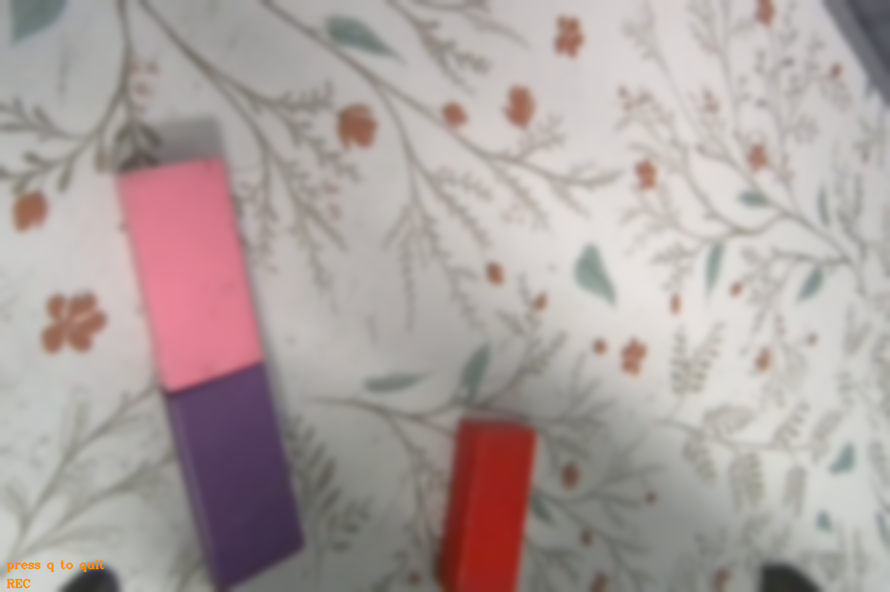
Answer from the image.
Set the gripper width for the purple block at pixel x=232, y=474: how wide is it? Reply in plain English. Edge to edge, the purple block at pixel x=232, y=474 spans 1.2 inches.
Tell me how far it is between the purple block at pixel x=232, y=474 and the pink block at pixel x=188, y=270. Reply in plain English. Going straight from the purple block at pixel x=232, y=474 to the pink block at pixel x=188, y=270 covers 2.3 inches.
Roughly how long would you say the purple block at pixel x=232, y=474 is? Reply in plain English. Lengthwise, the purple block at pixel x=232, y=474 comes in at around 2.3 inches.
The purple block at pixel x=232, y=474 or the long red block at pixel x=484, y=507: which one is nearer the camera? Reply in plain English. Of the long red block at pixel x=484, y=507 and the purple block at pixel x=232, y=474, the one nearer the lens is the purple block.
